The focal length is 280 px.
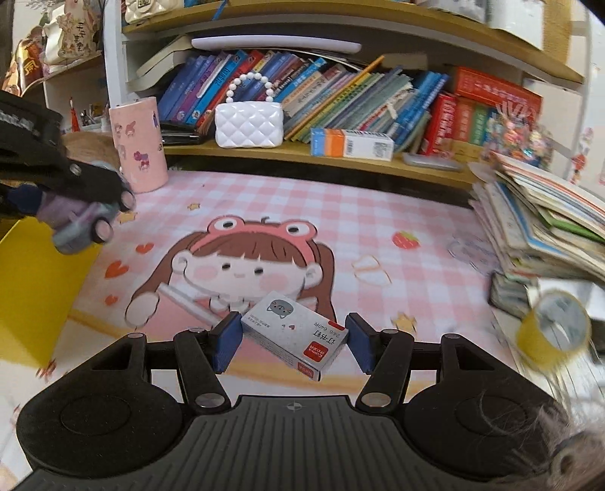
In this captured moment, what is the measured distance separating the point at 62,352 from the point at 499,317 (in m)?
0.450

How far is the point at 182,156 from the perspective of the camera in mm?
557

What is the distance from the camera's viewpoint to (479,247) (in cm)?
34.1

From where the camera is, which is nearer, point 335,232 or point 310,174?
point 335,232

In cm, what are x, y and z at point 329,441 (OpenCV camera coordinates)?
(0.7, 3.6, 4.5)

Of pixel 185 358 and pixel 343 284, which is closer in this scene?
pixel 185 358

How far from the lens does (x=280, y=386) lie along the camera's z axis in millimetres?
195

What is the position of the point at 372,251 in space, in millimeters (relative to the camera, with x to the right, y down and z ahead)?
(95, 0, 328)

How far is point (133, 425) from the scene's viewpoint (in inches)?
1.69

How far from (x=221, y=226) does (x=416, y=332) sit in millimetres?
266

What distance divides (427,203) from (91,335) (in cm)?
50.5

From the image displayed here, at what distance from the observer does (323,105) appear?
0.465m

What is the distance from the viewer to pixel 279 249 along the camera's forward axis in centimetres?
32.7

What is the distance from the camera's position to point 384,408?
54 millimetres

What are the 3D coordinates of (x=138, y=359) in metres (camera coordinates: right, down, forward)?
(-0.044, 0.031, 0.069)

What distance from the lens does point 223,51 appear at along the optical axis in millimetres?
445

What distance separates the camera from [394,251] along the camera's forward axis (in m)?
0.329

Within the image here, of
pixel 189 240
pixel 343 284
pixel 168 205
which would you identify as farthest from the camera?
pixel 168 205

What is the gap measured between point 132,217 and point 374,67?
0.477 metres

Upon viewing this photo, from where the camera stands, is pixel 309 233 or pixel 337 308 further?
pixel 309 233

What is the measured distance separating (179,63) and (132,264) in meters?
0.426

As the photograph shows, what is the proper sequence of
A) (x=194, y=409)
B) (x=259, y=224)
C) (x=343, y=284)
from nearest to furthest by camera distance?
(x=194, y=409)
(x=343, y=284)
(x=259, y=224)

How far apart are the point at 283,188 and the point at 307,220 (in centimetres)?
10.1
